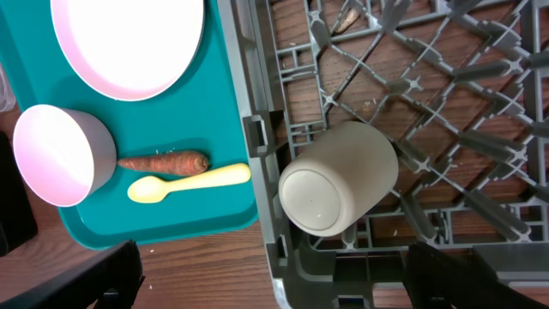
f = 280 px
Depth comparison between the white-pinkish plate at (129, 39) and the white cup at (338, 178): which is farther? the white-pinkish plate
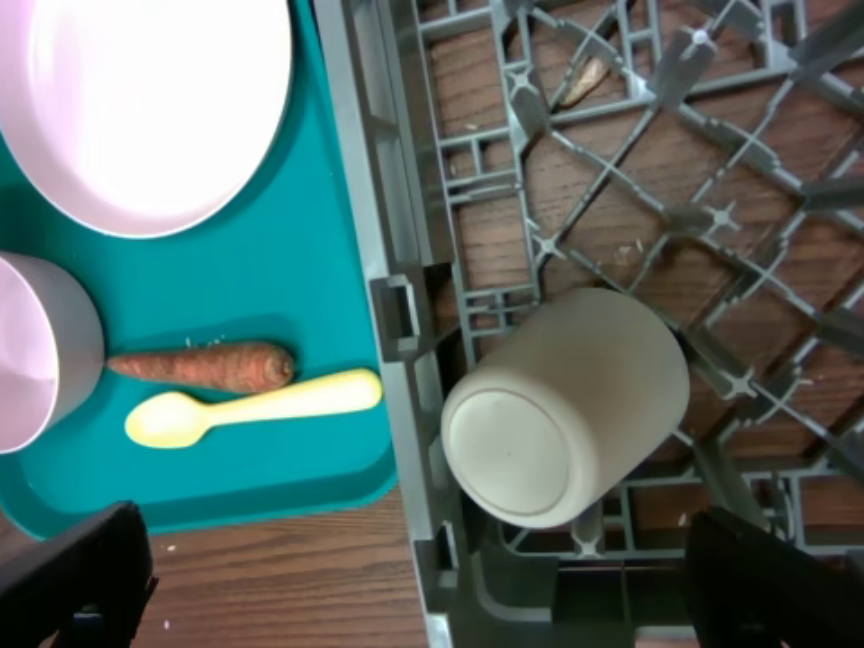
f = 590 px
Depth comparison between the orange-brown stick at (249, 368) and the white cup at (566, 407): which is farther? the orange-brown stick
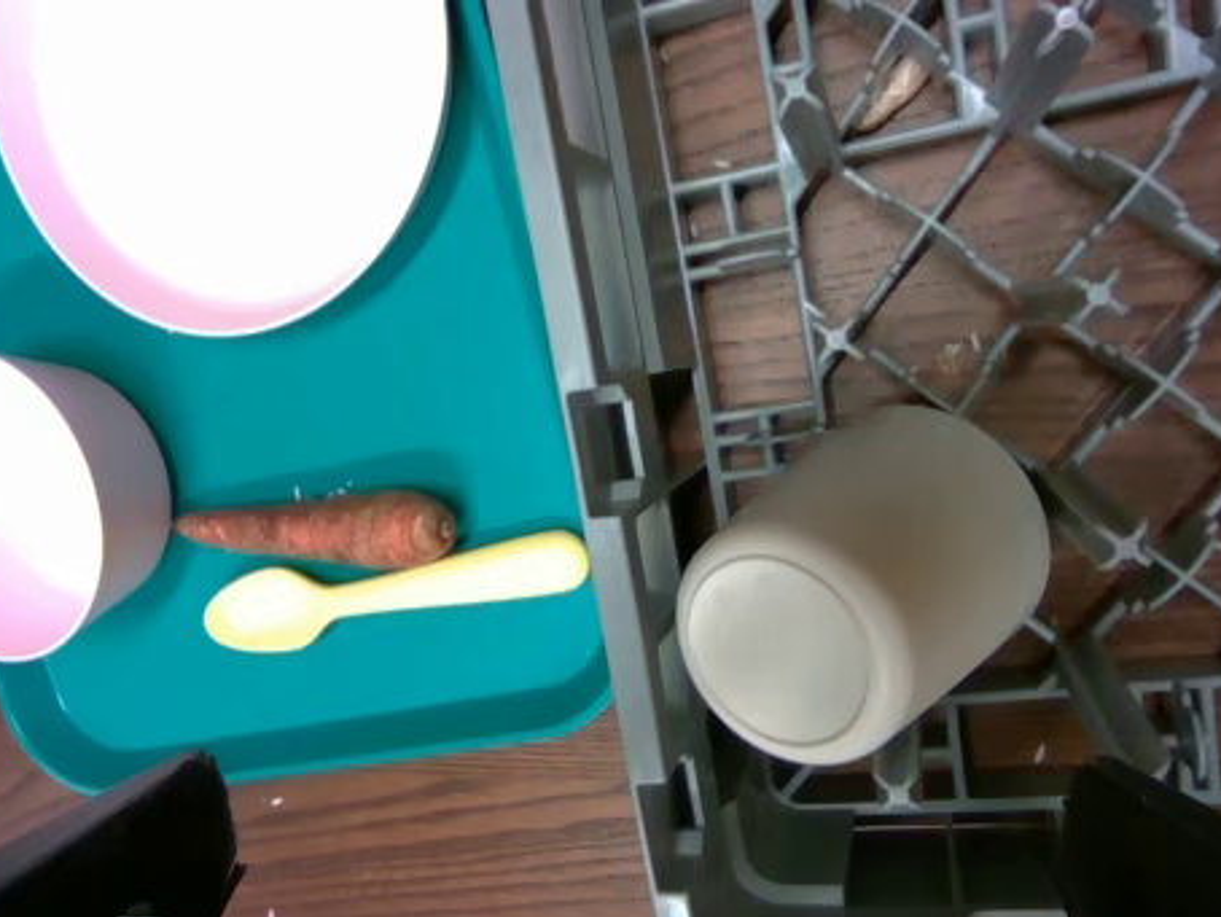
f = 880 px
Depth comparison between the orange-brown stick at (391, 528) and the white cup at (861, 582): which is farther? the orange-brown stick
